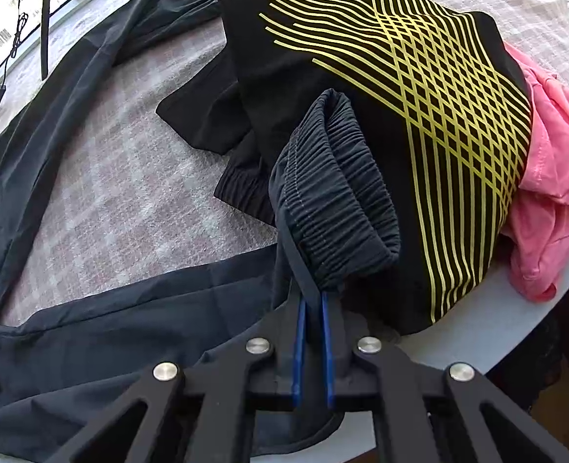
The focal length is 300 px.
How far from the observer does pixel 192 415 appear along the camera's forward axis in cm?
6.9

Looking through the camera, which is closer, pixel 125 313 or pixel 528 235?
pixel 528 235

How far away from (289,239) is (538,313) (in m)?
0.24

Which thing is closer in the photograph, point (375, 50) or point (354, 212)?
point (354, 212)

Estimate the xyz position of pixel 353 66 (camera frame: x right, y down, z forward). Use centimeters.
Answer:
(4.0, -9.9, 15.9)

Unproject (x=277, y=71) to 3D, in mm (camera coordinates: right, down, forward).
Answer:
(-6, -106, 181)

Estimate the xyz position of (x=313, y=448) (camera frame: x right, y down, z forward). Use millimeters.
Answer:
(18, 172, 193)

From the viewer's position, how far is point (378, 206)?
0.11 metres

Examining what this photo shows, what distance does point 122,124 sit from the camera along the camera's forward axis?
273 mm

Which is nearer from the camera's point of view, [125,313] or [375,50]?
[375,50]

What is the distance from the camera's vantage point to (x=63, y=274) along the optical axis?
24.8cm

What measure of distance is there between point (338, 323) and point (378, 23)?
19.1 centimetres

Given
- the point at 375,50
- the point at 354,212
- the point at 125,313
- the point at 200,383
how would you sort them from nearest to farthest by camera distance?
the point at 200,383
the point at 354,212
the point at 375,50
the point at 125,313

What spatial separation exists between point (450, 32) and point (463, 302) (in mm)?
200

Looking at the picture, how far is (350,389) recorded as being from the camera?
0.226 ft

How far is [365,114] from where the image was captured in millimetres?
164

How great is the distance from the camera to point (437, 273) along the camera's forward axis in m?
0.16

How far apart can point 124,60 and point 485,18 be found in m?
0.39

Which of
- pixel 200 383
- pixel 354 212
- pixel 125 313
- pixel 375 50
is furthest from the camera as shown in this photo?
pixel 125 313

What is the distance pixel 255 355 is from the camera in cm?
7.9

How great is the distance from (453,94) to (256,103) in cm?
13.2

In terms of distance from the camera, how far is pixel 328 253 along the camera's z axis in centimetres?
11.1

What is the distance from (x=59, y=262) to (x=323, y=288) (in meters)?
0.29
